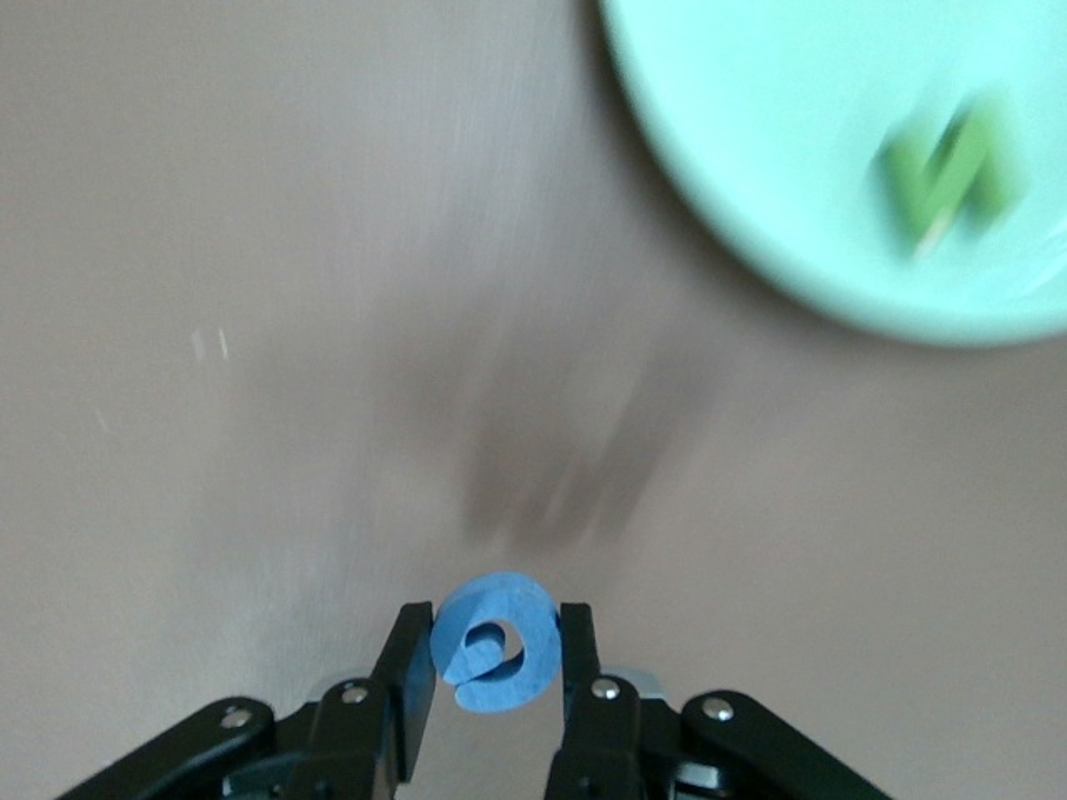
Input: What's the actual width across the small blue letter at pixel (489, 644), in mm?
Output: 31 mm
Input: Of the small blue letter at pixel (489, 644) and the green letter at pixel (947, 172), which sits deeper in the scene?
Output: The green letter
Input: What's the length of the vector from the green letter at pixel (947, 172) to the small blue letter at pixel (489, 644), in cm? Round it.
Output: 17 cm
